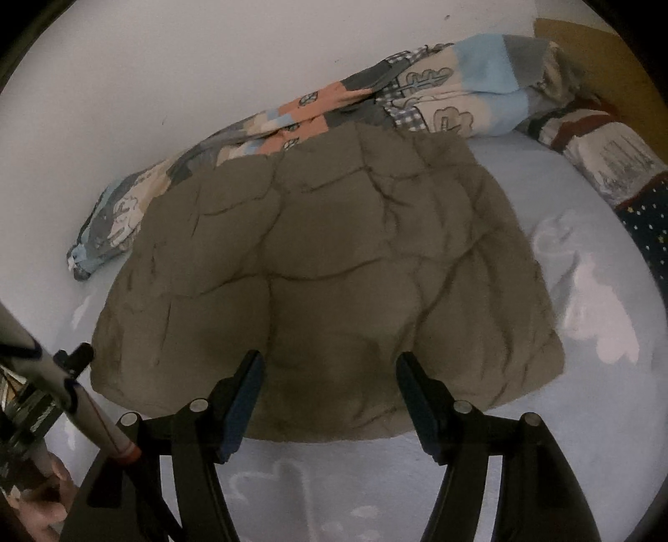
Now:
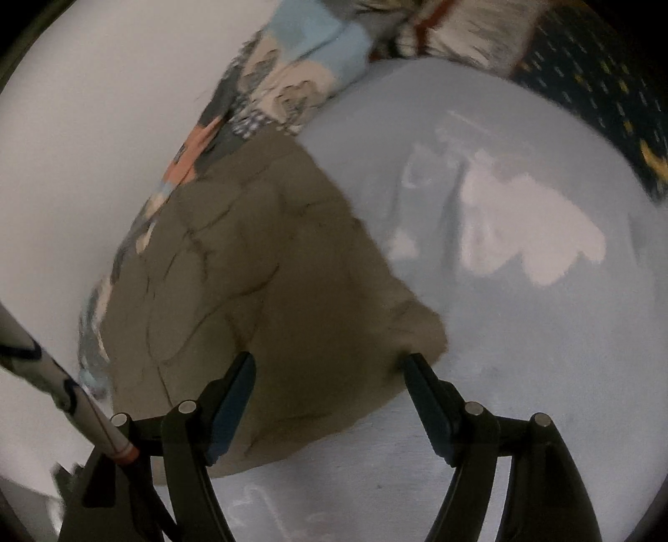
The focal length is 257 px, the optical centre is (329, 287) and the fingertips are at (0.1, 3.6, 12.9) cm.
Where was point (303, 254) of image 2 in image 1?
[497, 258]
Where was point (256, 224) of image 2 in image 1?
[453, 209]
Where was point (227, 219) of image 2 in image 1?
[415, 183]
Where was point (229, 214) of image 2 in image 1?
[417, 181]
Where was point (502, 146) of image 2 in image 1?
[602, 259]
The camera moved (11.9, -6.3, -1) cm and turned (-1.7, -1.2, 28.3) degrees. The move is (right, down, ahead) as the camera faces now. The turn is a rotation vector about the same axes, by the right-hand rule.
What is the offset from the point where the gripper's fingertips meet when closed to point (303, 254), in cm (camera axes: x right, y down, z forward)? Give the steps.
Same point in image 1: (497, 258)
Lens distortion: too large to triangulate
Estimated depth: about 17.0 cm
Right of the camera = (x - centre x) * depth / focal length = (303 - 329) * 17.0 / 257 = -1.7 cm
Down from the camera = (y - centre y) * depth / focal length = (254 - 287) * 17.0 / 257 = -2.2 cm
From the fingertips = (right, down, depth) - fingertips = (-1.7, -2.2, 17.0) - (0.1, 3.6, 12.9) = (-1.8, -5.8, 4.1) cm
Between the fingers? no
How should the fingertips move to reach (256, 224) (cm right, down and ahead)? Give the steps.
Same point in image 1: (453, 209)
Lens distortion: too large to triangulate
Estimated depth: about 19.7 cm
Right of the camera: about -5.9 cm
Down from the camera: about -5.1 cm
From the fingertips = (right, down, depth) - fingertips = (-5.9, -5.1, 19.7) - (0.1, 3.6, 12.9) = (-6.0, -8.7, 6.8) cm
Between the fingers? no
